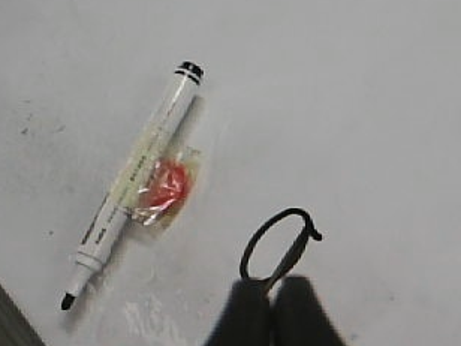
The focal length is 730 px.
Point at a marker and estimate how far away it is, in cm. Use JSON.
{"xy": [92, 258], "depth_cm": 37.3}
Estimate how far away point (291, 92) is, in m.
0.386
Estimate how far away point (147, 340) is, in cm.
34.1
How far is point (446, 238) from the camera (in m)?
0.316
